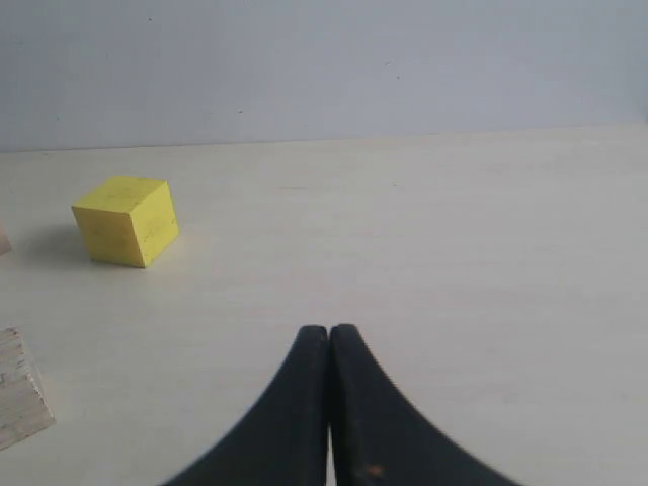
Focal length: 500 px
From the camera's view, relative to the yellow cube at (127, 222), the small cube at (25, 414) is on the left.
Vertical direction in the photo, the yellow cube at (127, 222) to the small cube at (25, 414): down.
